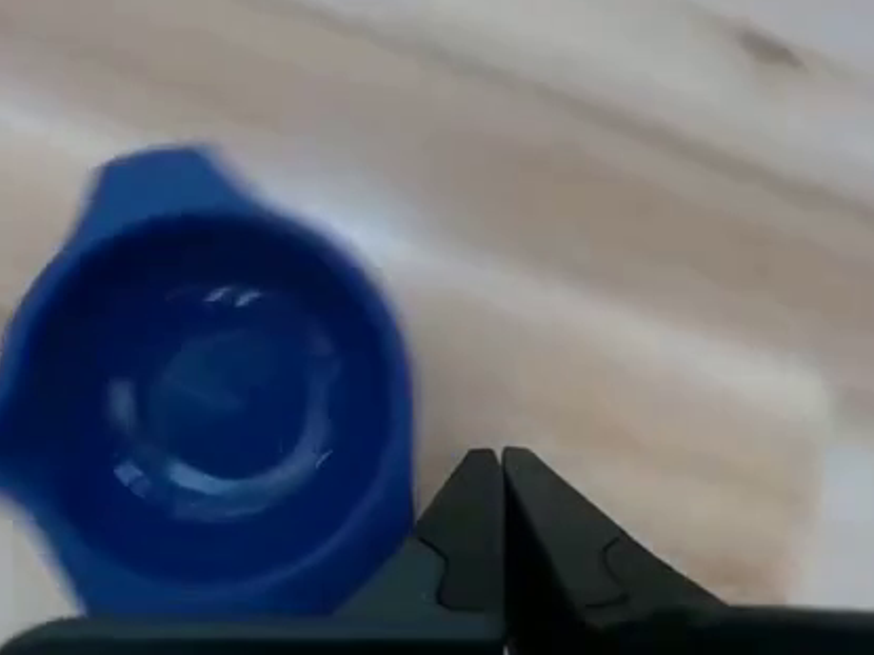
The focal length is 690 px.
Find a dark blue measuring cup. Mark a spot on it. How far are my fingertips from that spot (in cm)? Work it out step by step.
Where the fingertips would meet: at (495, 481), depth ≈ 10.9 cm
Dark blue measuring cup: at (190, 426), depth ≈ 10.9 cm
Ahead = object depth − fingertip depth = 10.9 − 10.9 = 0.0 cm
Right of the fingertips ≈ -4.8 cm
Down from the fingertips ≈ -0.9 cm
Straight-line distance = √(ahead² + right² + down²) = √(0.0² + (-4.8)² + (-0.9)²) = 4.9 cm
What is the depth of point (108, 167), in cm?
10.7
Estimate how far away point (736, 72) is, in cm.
12.5
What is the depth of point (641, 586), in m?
0.064
